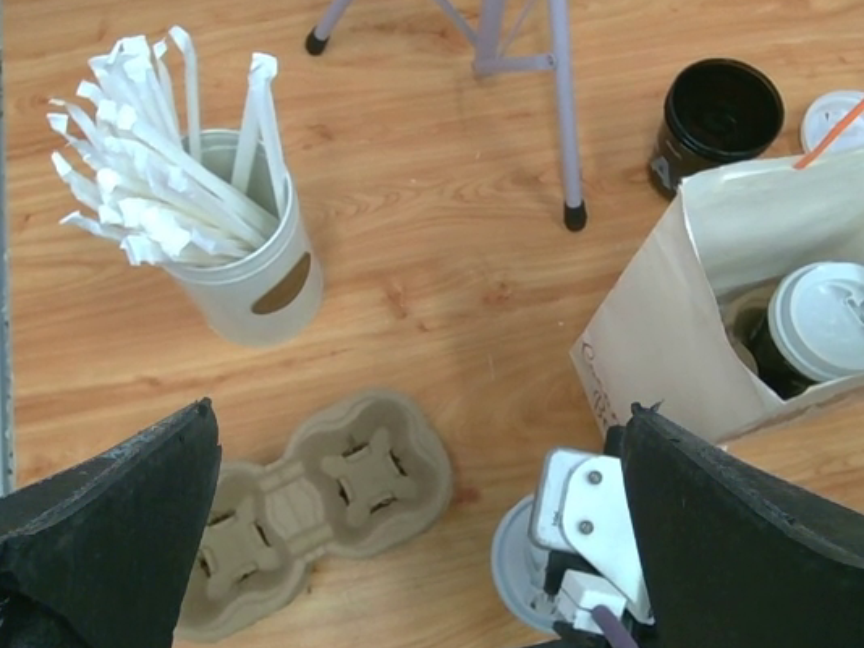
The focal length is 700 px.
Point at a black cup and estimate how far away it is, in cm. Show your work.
Pixel: (720, 110)
Opposite edges: (658, 142), (774, 85)
Size in the image = sqrt((774 - 658)^2 + (142 - 85)^2) = 129 px
Actual size ≈ 9.8 cm
Depth = focal length * actual size / size in the image = 700 * 9.8 / 129 = 53.2 cm
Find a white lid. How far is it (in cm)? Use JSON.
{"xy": [835, 311], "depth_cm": 47.3}
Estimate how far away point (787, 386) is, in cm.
50.2
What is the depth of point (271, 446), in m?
0.555
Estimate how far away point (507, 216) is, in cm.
62.0
